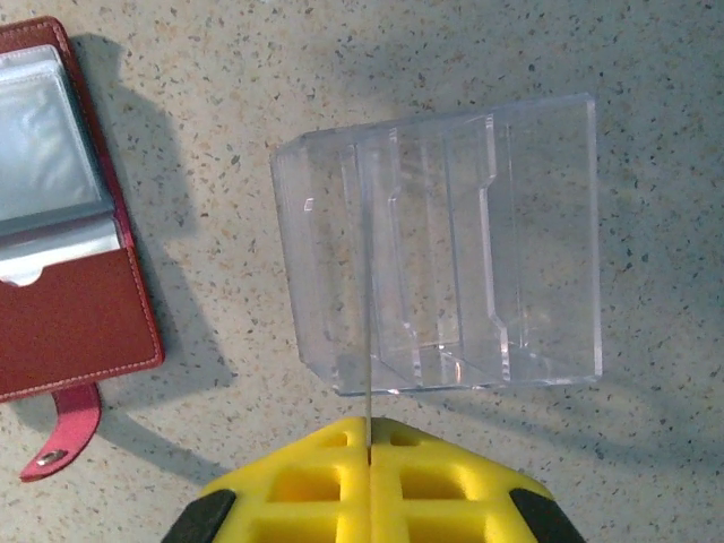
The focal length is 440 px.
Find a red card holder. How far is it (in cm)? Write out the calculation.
Pixel: (68, 328)
Endpoints: (82, 70), (82, 450)
Size in pixels = 450 − 70 = 380 px
Real size ≈ 16.9 cm
Depth = focal length × real size ÷ size in pixels = 440 × 16.9 ÷ 380 = 19.6 cm
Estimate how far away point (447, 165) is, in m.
0.206
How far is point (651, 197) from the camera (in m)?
0.217
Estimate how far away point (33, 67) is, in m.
0.183
